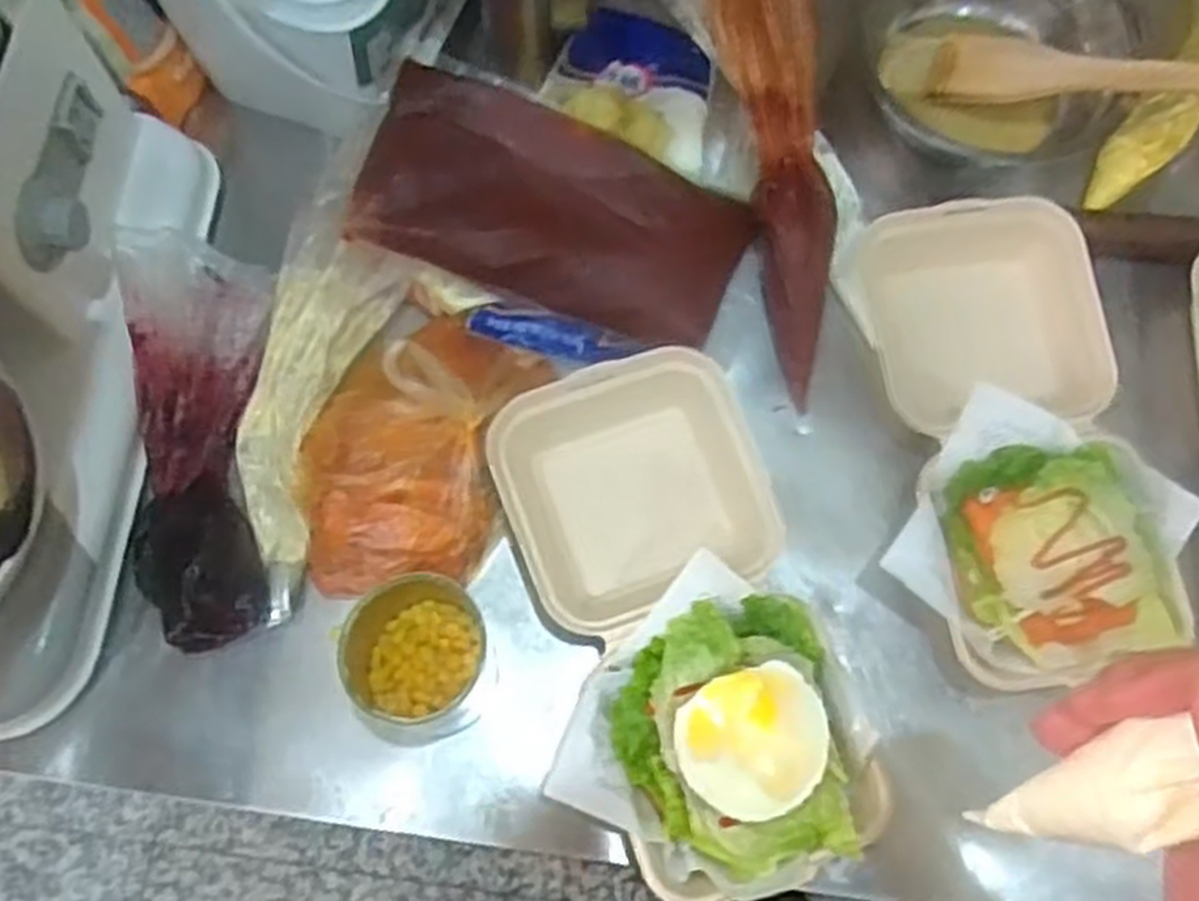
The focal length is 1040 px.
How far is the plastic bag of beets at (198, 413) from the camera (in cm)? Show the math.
Edges: (193, 235), (193, 651)
Real span ~ 24.6 cm
Apparent span = 651 - 235 = 416 px
Distance from the camera = focal length * real span / apparent span = 1040 * 24.6 / 416 = 61.5 cm
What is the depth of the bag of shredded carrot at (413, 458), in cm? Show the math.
Edges: (456, 318), (457, 581)
Real span ~ 15.4 cm
Apparent span = sqrt((457 - 456)**2 + (581 - 318)**2) = 263 px
Distance from the camera = focal length * real span / apparent span = 1040 * 15.4 / 263 = 60.9 cm
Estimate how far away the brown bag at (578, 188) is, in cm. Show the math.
Edges: (371, 143), (730, 282)
Real span ~ 24.3 cm
Apparent span = sqrt((730 - 371)**2 + (282 - 143)**2) = 385 px
Distance from the camera = focal length * real span / apparent span = 1040 * 24.3 / 385 = 65.6 cm
